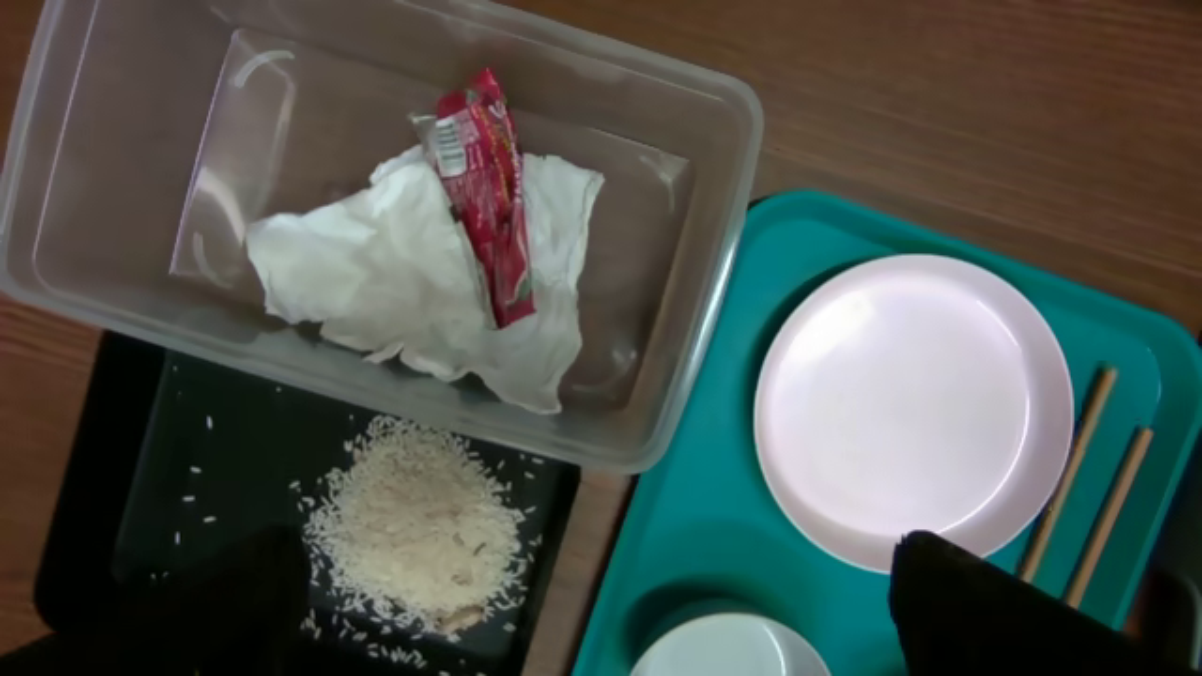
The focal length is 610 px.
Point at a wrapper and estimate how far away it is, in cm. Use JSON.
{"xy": [485, 188], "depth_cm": 34.3}
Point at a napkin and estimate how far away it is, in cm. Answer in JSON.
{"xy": [406, 282], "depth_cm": 34.7}
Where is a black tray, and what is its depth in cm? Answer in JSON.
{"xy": [113, 432], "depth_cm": 35.1}
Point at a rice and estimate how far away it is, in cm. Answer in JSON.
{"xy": [416, 526], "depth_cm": 36.5}
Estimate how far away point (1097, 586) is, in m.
0.373
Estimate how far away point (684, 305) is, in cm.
31.1
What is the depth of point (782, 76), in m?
0.368
